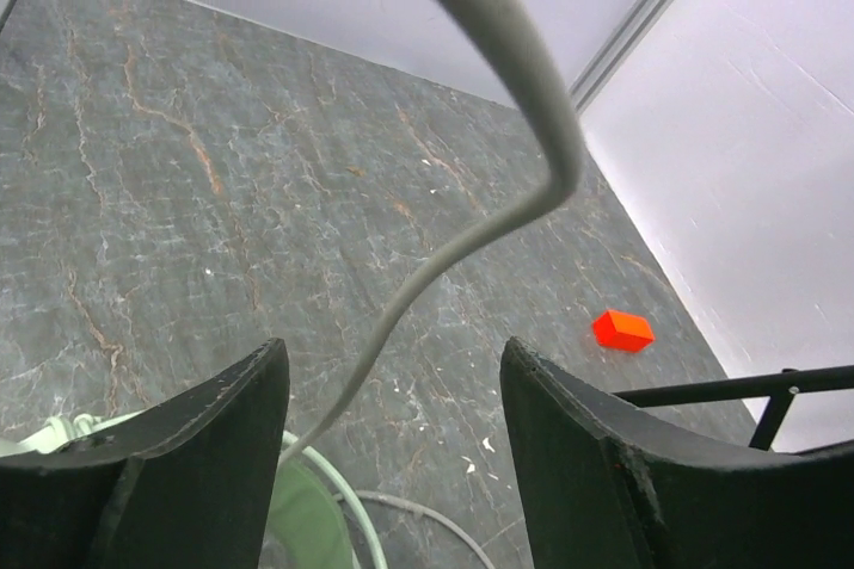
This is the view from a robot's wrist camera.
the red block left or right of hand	Right
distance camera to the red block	19 inches
